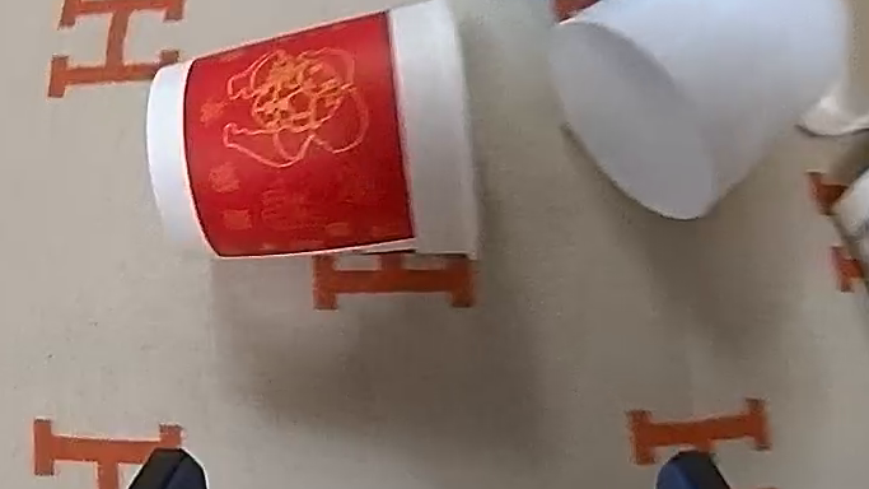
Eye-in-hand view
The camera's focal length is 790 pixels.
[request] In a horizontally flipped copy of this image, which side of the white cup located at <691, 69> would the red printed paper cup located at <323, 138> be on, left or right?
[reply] Right
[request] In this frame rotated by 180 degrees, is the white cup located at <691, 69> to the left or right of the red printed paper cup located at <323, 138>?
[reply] Left
